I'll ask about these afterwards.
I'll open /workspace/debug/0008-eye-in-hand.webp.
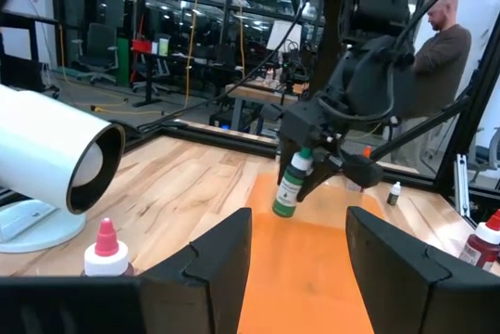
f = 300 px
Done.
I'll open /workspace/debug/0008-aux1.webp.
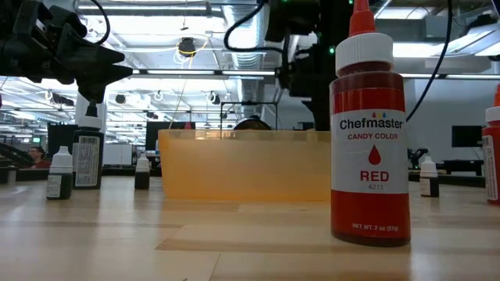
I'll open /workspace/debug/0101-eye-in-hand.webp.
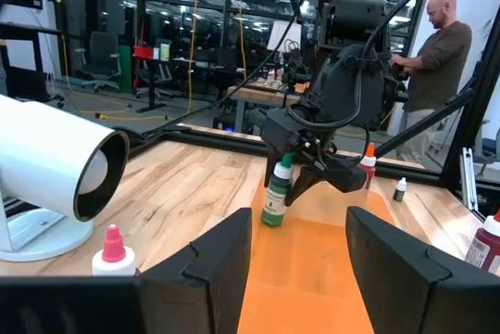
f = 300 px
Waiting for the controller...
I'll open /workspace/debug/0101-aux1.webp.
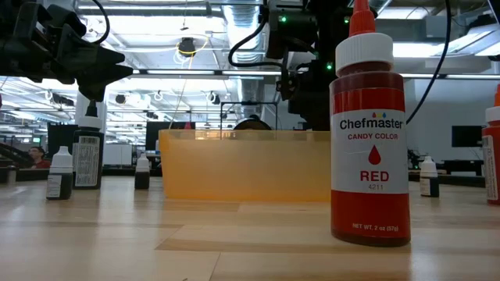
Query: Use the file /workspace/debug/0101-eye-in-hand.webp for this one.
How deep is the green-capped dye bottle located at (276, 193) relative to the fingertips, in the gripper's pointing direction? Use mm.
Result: 297
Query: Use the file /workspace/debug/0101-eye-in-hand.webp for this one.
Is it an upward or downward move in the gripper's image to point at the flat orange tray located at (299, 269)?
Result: down
